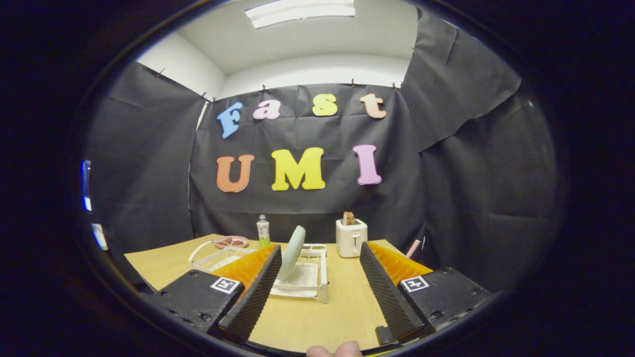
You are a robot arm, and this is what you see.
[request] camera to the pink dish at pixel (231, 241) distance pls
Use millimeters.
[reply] Looks like 717 mm.
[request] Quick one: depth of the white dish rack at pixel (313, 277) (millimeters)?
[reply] 412 mm, roughly.
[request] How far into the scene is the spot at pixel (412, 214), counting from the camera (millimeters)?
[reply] About 955 mm.
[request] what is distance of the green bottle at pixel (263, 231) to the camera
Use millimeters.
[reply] About 703 mm.
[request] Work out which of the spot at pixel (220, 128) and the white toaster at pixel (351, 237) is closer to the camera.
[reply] That would be the white toaster at pixel (351, 237).
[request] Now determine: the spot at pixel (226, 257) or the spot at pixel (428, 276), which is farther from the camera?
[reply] The spot at pixel (226, 257).
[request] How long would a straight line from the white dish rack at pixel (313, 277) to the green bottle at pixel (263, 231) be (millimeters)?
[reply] roughly 396 mm
